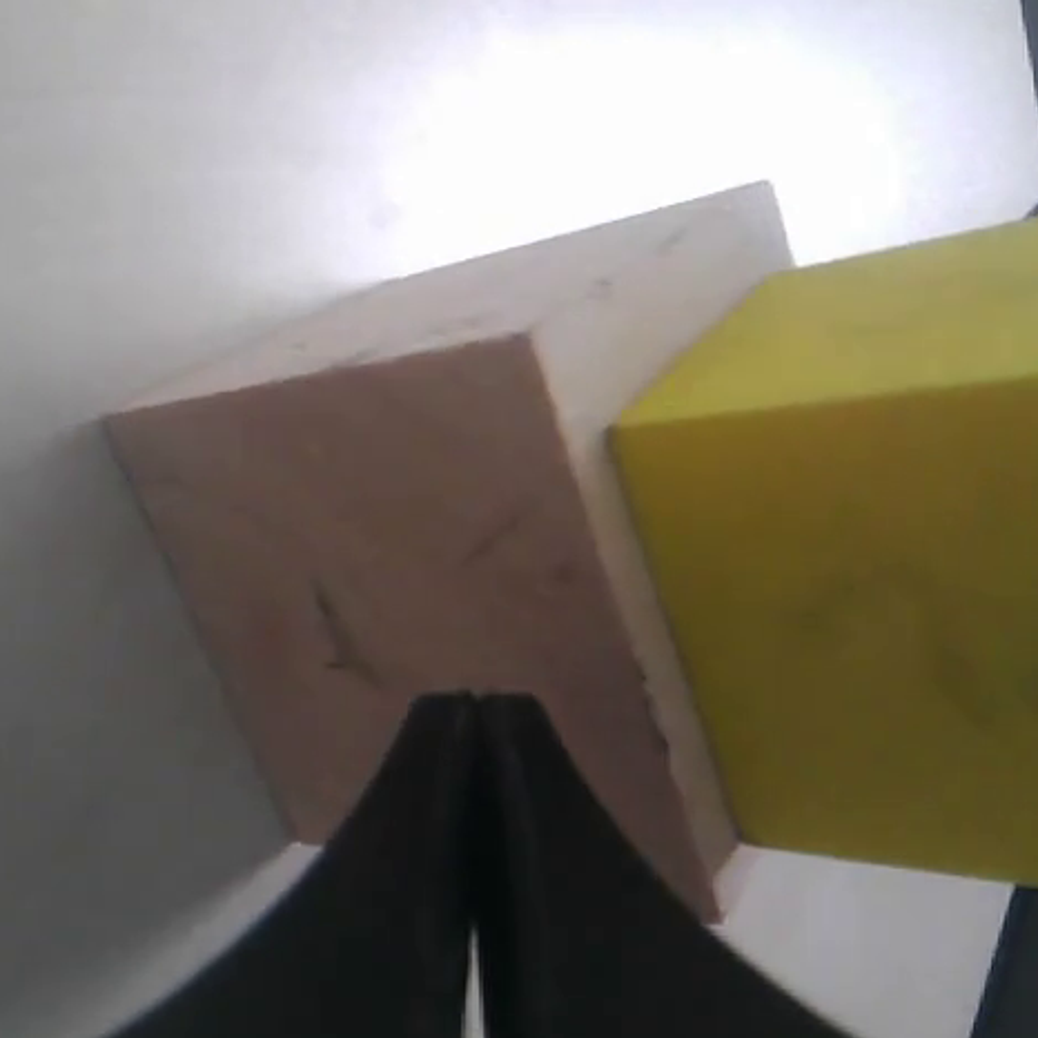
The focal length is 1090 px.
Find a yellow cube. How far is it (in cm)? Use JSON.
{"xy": [907, 480], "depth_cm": 11.1}
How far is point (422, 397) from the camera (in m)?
0.130
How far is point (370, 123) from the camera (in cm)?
22.2
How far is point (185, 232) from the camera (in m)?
0.184
